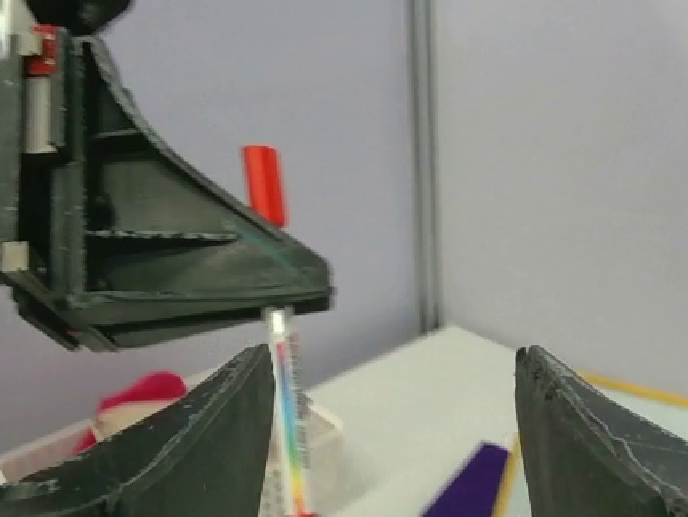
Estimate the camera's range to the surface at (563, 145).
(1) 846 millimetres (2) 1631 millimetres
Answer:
1
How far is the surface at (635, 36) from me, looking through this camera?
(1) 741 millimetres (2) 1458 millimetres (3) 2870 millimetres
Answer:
1
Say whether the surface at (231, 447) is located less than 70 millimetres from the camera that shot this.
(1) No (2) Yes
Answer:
1
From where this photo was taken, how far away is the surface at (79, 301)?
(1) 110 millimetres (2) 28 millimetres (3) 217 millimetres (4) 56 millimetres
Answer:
3
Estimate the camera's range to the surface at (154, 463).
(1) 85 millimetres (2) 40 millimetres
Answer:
1
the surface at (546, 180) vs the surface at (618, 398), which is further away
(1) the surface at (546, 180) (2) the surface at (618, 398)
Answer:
1
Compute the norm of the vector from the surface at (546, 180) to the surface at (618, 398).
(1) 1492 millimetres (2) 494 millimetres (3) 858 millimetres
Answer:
2
